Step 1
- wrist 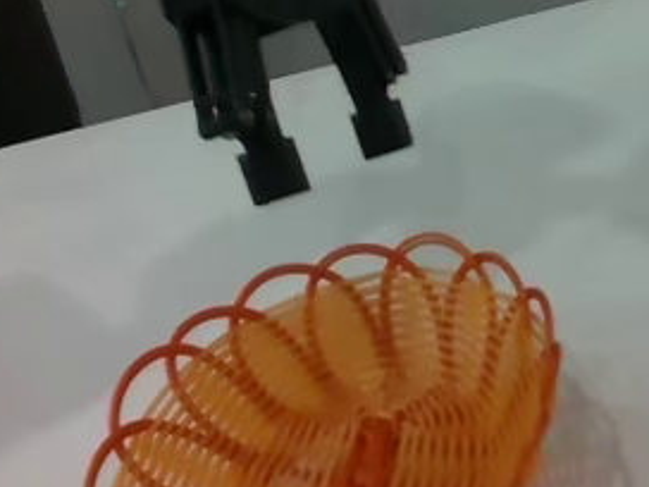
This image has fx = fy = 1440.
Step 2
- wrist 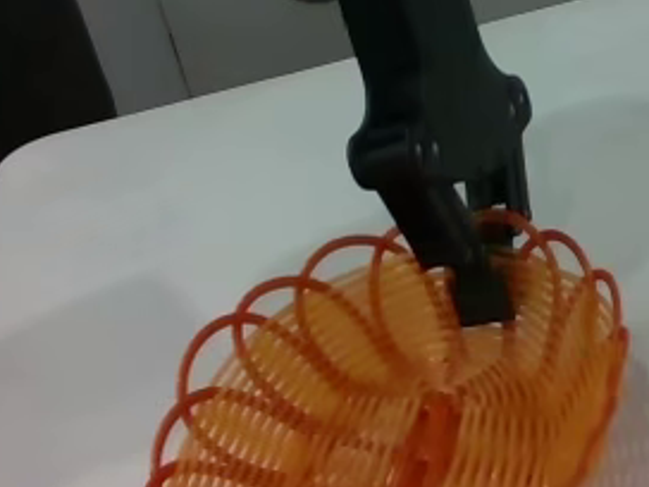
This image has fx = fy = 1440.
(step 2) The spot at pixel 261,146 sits 71 centimetres from the camera.
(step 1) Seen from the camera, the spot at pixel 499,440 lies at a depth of 44 centimetres.
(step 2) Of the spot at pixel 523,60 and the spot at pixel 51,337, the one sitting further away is the spot at pixel 523,60.
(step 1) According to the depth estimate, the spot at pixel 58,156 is 76 centimetres from the camera.
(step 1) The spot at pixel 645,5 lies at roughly 78 centimetres from the camera.
